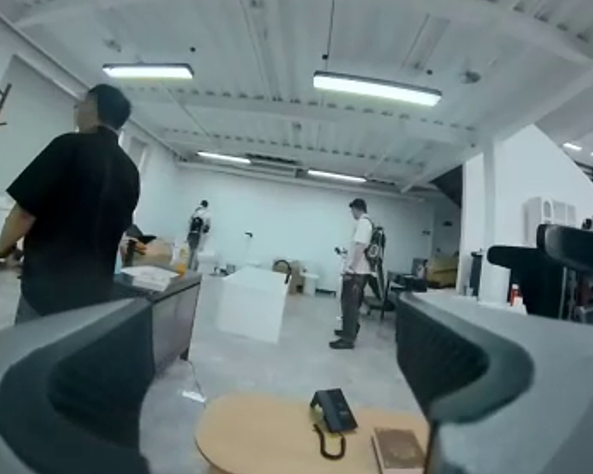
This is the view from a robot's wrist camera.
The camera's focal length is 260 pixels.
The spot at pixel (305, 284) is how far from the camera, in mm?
5354 mm.
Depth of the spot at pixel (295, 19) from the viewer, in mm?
1562 mm.
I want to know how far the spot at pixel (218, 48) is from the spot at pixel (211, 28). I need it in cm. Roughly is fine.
29 cm.
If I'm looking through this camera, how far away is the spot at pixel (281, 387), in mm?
1928 mm.
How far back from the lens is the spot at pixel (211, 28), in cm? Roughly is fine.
170 cm.
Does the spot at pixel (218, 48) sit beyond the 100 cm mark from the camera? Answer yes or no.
Yes.
